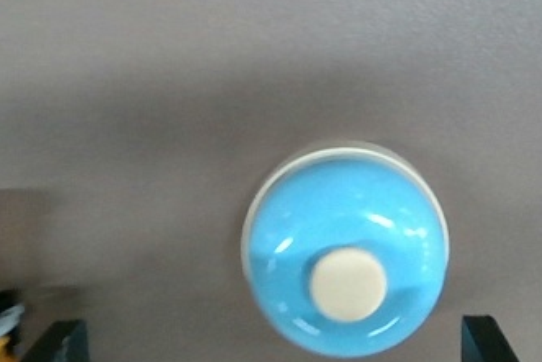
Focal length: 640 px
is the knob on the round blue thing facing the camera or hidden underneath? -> The knob is facing the camera.
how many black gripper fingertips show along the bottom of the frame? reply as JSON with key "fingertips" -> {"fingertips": 2}
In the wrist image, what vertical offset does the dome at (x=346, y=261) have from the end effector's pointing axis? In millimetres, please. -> up: 17 mm
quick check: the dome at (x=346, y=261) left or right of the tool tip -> right
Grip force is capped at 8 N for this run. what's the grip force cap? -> 8 N
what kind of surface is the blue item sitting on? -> a plain greyish-brown surface
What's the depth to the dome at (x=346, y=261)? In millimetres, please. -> 167 mm
